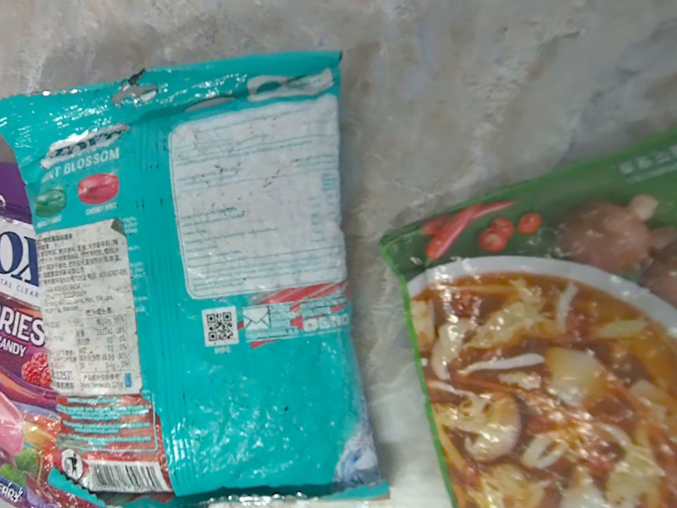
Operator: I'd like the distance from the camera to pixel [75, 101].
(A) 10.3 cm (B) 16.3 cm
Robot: B
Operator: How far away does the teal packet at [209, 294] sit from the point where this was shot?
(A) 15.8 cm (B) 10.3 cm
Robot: A
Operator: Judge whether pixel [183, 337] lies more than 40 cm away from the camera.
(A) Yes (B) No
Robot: B
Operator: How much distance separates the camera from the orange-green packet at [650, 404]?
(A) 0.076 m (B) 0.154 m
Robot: B
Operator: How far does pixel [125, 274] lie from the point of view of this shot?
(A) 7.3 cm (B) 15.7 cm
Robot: B
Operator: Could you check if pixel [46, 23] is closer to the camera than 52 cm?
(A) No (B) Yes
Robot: B
